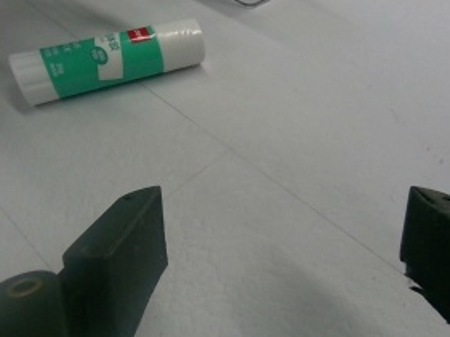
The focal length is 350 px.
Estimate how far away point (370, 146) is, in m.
0.181
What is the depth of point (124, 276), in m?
0.073
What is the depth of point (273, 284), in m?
0.134
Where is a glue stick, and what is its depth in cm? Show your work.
Location: (63, 71)
Edges: (17, 81), (201, 40)
Span in the image = √((201 − 17)² + (81 − 40)²) = 189 px
Real span ≈ 9.6 cm
Distance = focal length × real span ÷ span in the image = 350 × 9.6 ÷ 189 = 17.8 cm
